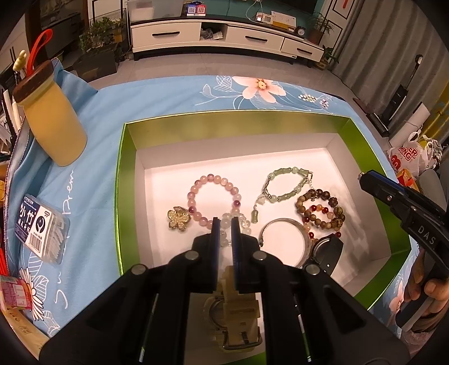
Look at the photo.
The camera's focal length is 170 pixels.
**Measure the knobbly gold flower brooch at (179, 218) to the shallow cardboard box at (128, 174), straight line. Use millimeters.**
60mm

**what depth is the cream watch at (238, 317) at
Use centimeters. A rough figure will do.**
8cm

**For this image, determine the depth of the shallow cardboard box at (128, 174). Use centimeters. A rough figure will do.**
12cm

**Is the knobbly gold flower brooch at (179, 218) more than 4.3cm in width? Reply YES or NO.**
NO

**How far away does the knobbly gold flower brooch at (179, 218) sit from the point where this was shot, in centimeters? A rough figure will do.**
15cm

